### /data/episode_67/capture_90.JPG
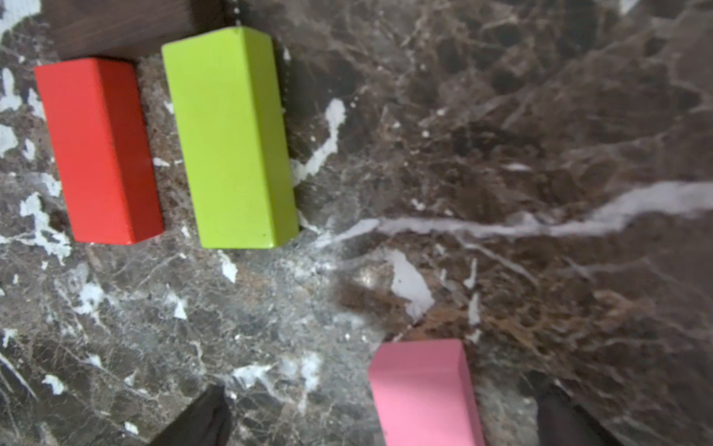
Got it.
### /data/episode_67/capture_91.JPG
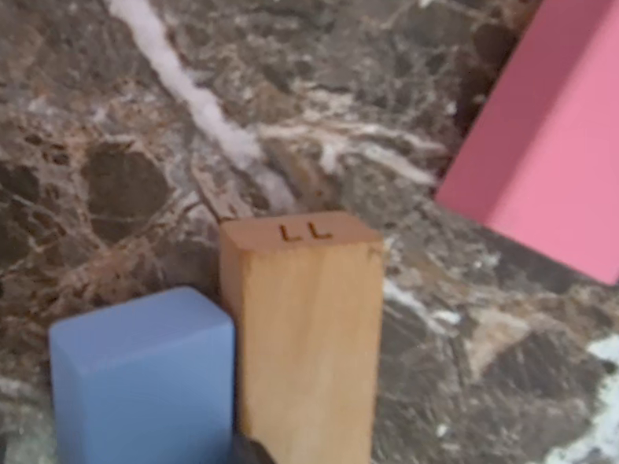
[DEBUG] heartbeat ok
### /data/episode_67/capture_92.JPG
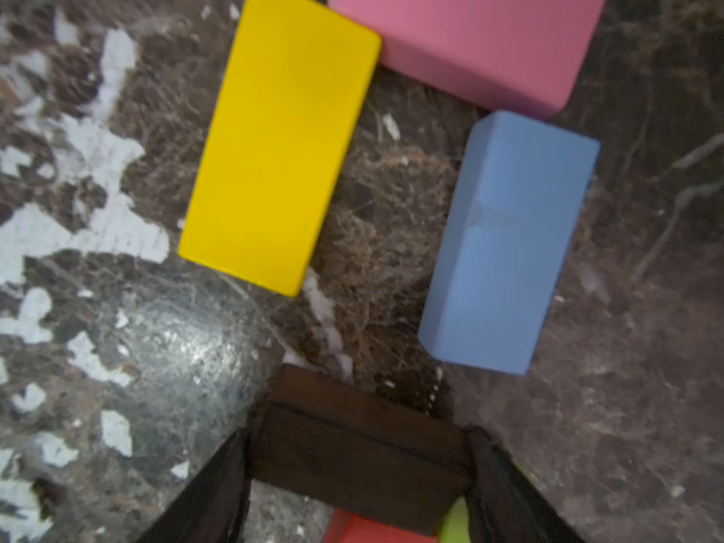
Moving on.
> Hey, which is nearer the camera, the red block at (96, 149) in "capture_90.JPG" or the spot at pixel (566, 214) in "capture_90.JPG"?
The spot at pixel (566, 214) in "capture_90.JPG".
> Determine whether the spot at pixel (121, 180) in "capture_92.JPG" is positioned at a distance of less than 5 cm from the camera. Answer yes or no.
No.
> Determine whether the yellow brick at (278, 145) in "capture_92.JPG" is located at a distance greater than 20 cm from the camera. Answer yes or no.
No.
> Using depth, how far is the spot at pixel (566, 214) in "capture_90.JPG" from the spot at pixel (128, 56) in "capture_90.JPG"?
15 cm.
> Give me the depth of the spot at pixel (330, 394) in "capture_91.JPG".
10 cm.
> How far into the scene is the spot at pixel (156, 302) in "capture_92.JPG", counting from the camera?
9 cm.
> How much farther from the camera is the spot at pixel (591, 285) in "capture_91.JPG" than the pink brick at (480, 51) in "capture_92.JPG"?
7 cm.
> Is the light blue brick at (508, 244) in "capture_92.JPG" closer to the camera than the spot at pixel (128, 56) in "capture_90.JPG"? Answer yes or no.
Yes.
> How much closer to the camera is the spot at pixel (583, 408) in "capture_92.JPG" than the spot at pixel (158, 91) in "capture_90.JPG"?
2 cm.
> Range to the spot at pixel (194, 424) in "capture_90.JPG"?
8 cm.
